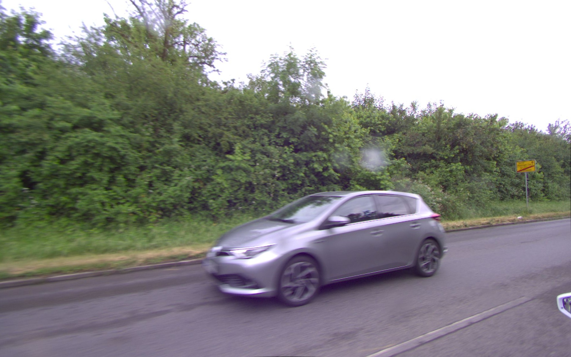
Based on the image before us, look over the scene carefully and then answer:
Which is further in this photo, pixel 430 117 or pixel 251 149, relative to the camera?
pixel 430 117

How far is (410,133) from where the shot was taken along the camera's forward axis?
62.8 ft

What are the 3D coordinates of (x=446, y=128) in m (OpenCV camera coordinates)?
(10.14, -3.17, 18.69)

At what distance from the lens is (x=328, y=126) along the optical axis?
14.5m

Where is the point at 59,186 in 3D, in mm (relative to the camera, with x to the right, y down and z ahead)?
(-6315, 141, 8101)

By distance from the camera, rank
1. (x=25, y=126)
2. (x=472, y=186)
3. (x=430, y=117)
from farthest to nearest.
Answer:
(x=430, y=117) > (x=472, y=186) > (x=25, y=126)

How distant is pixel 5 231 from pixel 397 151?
64.2 ft

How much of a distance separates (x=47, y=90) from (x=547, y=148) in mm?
38122

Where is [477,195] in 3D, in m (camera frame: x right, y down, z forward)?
(10.24, 0.78, 15.84)

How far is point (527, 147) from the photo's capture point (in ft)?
79.6

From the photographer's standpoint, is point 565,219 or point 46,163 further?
point 565,219

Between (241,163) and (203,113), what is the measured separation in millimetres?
4113

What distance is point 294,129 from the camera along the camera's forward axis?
1220 cm

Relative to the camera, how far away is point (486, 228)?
10559mm

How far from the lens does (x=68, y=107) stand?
27.6 feet

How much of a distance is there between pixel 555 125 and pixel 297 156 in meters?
41.9

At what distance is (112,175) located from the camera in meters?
9.14

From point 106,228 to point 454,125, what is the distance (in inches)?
757

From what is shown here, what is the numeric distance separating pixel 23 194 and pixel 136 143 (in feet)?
10.4

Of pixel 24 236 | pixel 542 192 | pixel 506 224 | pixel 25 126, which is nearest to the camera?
pixel 24 236

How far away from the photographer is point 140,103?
384 inches

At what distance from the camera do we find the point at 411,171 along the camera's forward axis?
1859 centimetres
